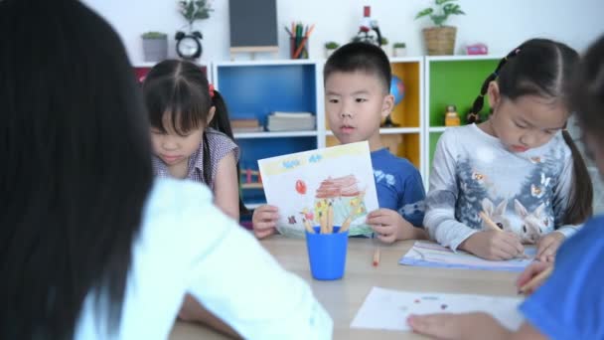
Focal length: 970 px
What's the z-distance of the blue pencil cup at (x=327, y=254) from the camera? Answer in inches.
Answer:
Around 66.9 in.
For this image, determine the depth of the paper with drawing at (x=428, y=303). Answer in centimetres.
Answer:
About 159.4 cm.
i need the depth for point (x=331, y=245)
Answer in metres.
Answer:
That's 1.705 m.
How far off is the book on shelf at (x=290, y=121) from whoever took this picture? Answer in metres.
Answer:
Roughly 3.970 m from the viewpoint.
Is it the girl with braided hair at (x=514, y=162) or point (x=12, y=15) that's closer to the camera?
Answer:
Point (x=12, y=15), I think.
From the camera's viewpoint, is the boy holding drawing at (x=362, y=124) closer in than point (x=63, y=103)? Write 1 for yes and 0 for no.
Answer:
0
